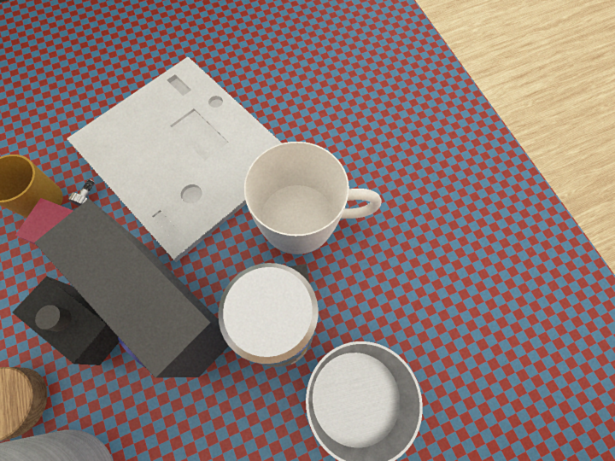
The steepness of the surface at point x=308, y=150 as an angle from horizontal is 88 degrees.
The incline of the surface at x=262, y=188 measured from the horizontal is 83 degrees.
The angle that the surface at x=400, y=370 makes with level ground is 85 degrees.
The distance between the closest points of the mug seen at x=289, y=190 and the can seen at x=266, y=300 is 3.6 centimeters.
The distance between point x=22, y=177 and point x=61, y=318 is 18.0 centimeters.
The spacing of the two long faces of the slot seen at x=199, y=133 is 3.4 centimeters.
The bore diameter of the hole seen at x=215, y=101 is 1.6 centimeters.
